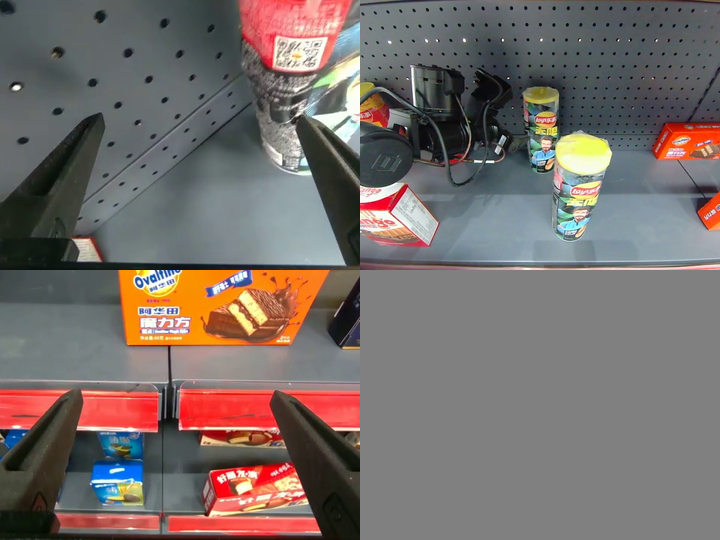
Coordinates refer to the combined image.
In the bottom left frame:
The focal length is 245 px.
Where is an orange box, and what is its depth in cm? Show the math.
Pixel: (223, 304)
Endpoints: (122, 307), (310, 307)
Size in the image = 310 - 122 = 188 px
Physical size: about 18.0 cm
Depth = focal length * physical size / size in the image = 245 * 18.0 / 188 = 23.5 cm
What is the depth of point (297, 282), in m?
0.217
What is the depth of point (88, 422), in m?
0.247
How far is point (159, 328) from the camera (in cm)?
25.1
